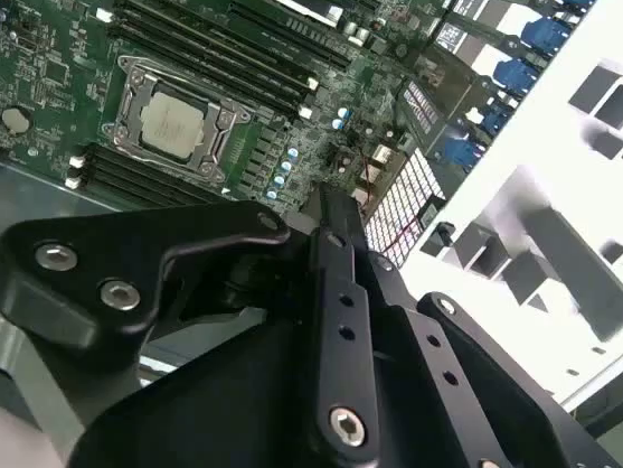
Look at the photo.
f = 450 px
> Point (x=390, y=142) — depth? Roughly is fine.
About 34cm
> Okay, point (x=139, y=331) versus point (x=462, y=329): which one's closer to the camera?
Point (x=139, y=331)
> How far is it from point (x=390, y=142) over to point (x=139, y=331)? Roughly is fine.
About 29cm
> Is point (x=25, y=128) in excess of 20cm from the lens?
Yes
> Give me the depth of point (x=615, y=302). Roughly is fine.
About 29cm
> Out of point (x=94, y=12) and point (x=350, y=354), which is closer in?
Point (x=350, y=354)
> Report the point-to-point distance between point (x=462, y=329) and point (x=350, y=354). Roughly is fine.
About 5cm
